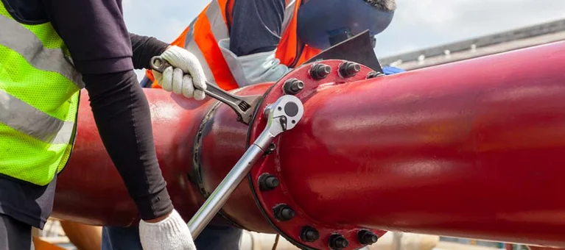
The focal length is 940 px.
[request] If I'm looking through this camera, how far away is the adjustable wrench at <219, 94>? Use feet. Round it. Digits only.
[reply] 8
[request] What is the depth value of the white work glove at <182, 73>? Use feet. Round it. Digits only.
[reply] 7
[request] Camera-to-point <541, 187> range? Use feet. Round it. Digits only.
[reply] 6
